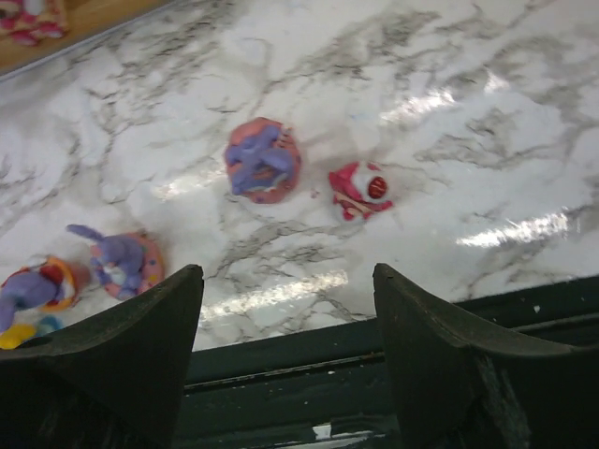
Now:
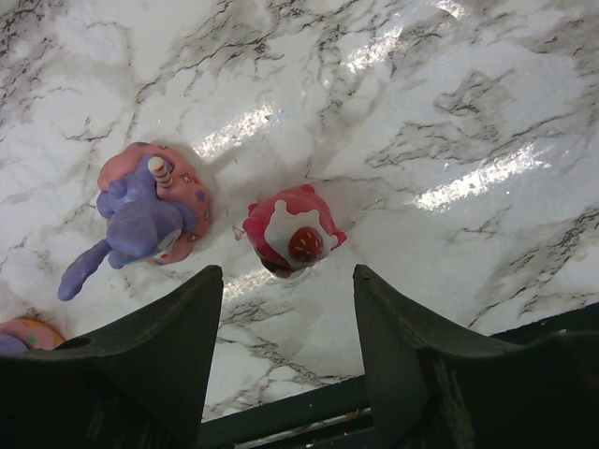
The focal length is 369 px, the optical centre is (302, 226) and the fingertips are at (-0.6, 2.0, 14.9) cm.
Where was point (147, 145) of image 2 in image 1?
[268, 120]
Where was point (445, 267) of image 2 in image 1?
[457, 239]
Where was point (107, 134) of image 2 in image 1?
[237, 110]
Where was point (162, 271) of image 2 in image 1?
[250, 213]
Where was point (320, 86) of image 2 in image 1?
[392, 102]
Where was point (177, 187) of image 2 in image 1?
[286, 149]
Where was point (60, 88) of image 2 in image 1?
[213, 74]
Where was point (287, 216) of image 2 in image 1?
[367, 169]
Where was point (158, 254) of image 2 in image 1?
[269, 188]
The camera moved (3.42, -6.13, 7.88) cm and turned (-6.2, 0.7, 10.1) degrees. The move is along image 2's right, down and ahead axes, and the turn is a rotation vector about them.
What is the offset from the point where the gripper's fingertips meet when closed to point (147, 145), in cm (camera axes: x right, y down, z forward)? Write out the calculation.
In image 1: (268, 120)
Lens distortion: small
With the camera's turn undone = (268, 120) rotated by (6.2, -0.7, -10.1) degrees = (240, 84)
Shift in x = 240 - 147 = 93 px
Pixels from centre = 240 - 302 = -62 px
Depth = (focal length * move right - pixels from centre * move ahead) / shift = (369 * 3.42 - (-62) * 7.88) / 93 = (1261.98 - (-488.56)) / 93 = 1750.54 / 93 = 18.8 cm
Right of the camera = (x - centre x) * depth / focal length = (147 - 302) * 18.8 / 369 = -7.9 cm
Down from the camera = (y - centre y) * depth / focal length = (145 - 226) * 18.8 / 369 = -4.1 cm
From the fingertips = (right, down, depth) - fingertips = (-7.9, -4.1, 18.8) - (-0.6, 2.0, 14.9) = (-7.3, -6.1, 3.9) cm
Between the fingers? no
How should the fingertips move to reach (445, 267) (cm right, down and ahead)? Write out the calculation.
In image 1: (457, 239)
Lens distortion: small
With the camera's turn undone = (457, 239) rotated by (6.2, -0.7, -10.1) degrees = (449, 172)
Shift in y = 172 - 267 = -95 px
Pixels from centre = 172 - 226 = -54 px
Depth = (focal length * move down - pixels from centre * move ahead) / shift = (369 * (-6.13) - (-54) * 7.88) / (-95) = (-2261.97 - (-425.52)) / (-95) = -1836.45 / (-95) = 19.3 cm
Right of the camera = (x - centre x) * depth / focal length = (445 - 302) * 19.3 / 369 = 7.5 cm
Down from the camera = (y - centre y) * depth / focal length = (267 - 226) * 19.3 / 369 = 2.1 cm
From the fingertips = (right, down, depth) - fingertips = (7.5, 2.1, 19.3) - (-0.6, 2.0, 14.9) = (8.1, 0.1, 4.4) cm
Between the fingers? no
